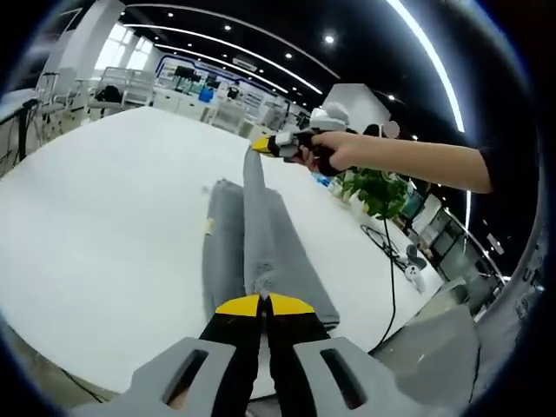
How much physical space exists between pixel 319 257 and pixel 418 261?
0.69 m

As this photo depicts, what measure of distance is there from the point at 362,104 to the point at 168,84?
5489 mm

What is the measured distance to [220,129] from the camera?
3.300 ft

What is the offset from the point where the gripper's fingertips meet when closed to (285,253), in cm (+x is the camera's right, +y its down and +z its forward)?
(2.5, 2.2, 19.0)

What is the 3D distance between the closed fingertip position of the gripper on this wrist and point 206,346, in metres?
0.07

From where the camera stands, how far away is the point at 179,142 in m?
0.53

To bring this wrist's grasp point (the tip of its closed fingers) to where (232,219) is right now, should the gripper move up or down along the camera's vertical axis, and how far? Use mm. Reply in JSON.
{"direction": "up", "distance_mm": 37}

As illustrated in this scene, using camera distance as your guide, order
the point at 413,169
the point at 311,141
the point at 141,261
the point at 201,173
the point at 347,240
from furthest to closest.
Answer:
the point at 347,240, the point at 201,173, the point at 311,141, the point at 413,169, the point at 141,261

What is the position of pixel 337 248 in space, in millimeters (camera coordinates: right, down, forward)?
(174, 98, 464)

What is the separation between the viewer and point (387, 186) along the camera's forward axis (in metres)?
0.73

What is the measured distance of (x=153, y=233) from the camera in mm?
212

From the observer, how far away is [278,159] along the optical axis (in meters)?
1.05

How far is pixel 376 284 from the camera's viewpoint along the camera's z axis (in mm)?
402

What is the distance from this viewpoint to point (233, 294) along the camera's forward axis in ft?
0.64

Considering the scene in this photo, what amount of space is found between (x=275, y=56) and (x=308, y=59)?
1064 millimetres

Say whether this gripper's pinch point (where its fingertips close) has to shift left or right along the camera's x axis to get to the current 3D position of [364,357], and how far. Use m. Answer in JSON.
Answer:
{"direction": "right", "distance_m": 0.036}

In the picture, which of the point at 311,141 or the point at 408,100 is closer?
the point at 311,141

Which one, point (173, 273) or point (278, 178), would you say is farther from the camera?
point (278, 178)

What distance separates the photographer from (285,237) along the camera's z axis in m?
0.35

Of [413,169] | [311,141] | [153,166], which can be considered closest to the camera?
[413,169]

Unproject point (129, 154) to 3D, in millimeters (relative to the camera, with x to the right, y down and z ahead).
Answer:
(-336, -135, 324)

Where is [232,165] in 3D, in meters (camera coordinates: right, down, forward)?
(-0.130, -0.150, 0.582)

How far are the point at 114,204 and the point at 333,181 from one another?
3.344ft

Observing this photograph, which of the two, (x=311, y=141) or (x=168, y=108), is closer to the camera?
(x=311, y=141)

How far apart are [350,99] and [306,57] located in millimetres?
1657

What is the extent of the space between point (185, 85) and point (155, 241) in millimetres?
6149

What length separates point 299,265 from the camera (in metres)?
0.30
